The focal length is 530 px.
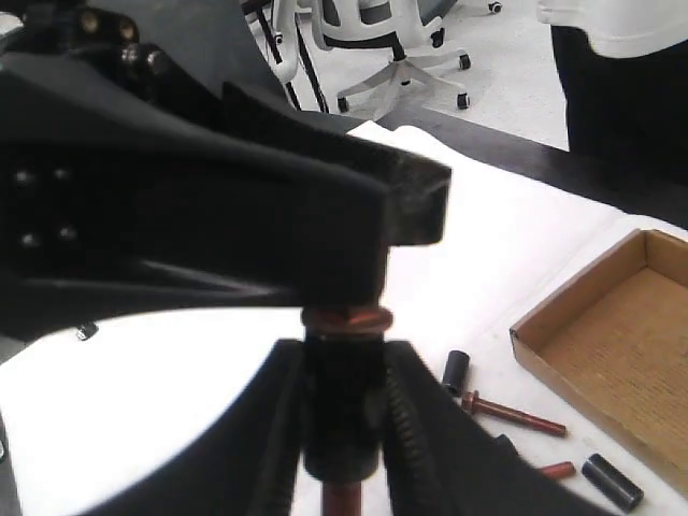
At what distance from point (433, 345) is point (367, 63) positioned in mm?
2560

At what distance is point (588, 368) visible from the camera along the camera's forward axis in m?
0.406

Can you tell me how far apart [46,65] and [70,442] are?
0.518 m

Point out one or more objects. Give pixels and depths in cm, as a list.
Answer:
- box [602, 355]: 41.0 cm
- black sleeve [341, 430]: 10.5 cm

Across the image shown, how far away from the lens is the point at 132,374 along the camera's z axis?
21.76 inches

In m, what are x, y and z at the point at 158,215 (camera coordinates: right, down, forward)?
(-0.035, -0.003, 0.099)

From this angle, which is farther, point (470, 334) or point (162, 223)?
point (470, 334)

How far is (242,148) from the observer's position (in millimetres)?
89

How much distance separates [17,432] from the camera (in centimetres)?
54.0

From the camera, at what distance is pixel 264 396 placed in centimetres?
9.0

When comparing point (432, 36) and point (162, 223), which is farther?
point (432, 36)

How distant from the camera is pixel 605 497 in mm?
339

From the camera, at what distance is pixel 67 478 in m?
0.479

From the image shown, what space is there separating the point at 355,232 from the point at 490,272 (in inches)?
17.55

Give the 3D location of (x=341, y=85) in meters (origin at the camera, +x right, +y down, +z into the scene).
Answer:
(-0.020, -0.764, 2.715)

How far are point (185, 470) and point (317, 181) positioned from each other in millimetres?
46

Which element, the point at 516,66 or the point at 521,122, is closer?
the point at 521,122

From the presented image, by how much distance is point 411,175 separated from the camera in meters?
0.134
